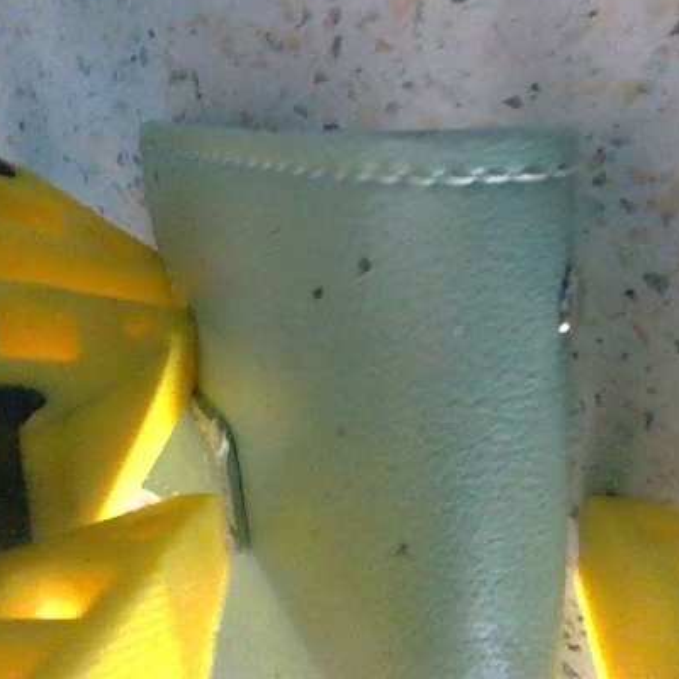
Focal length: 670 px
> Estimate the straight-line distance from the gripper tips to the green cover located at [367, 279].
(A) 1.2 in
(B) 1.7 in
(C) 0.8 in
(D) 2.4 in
(B)
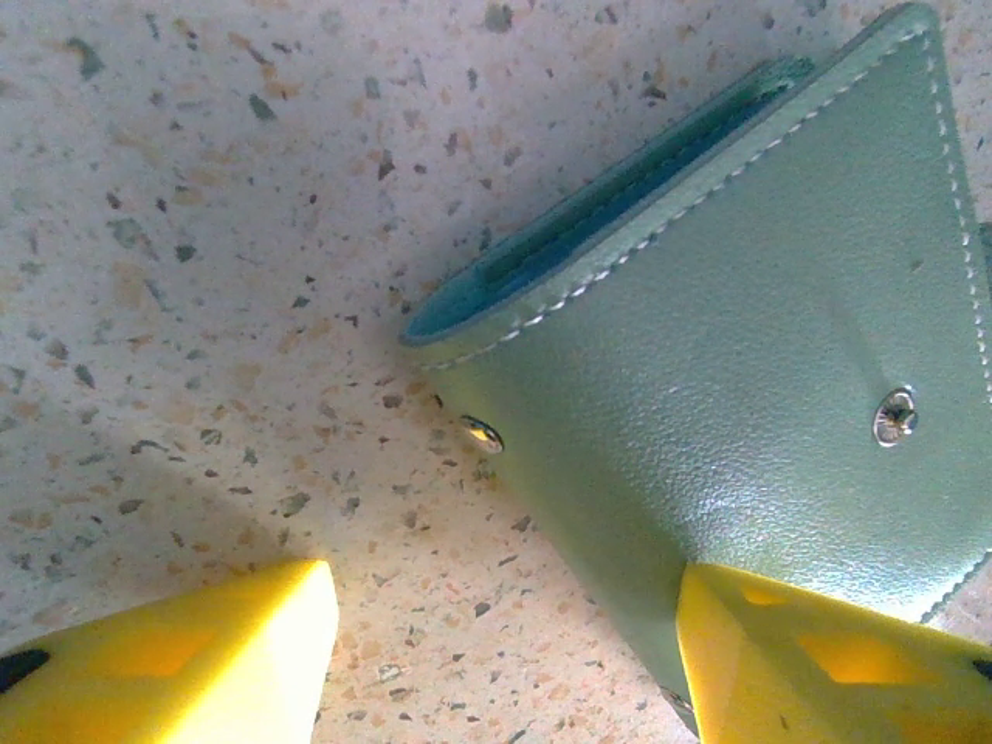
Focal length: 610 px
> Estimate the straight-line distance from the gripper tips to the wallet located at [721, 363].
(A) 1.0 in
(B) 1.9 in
(B)
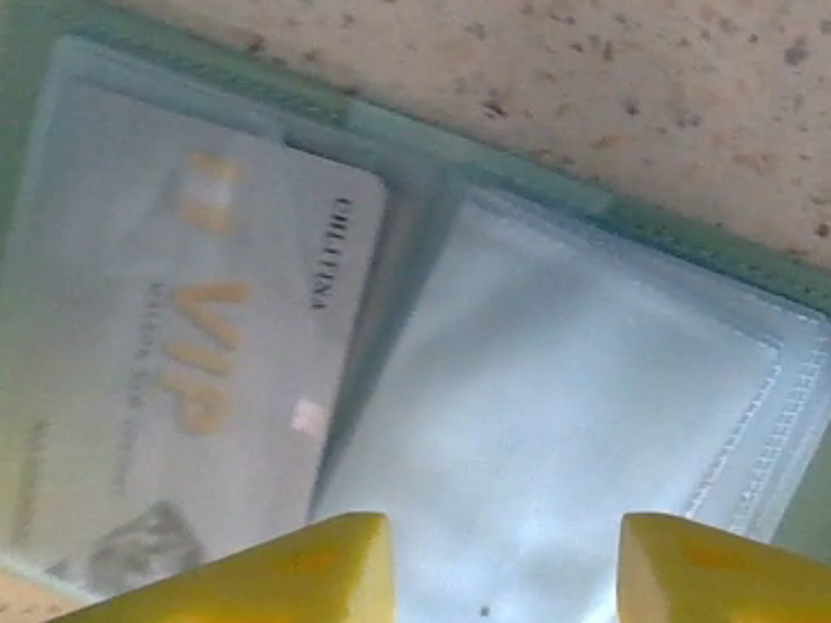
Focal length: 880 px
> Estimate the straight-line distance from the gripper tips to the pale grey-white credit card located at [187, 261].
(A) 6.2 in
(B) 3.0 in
(B)
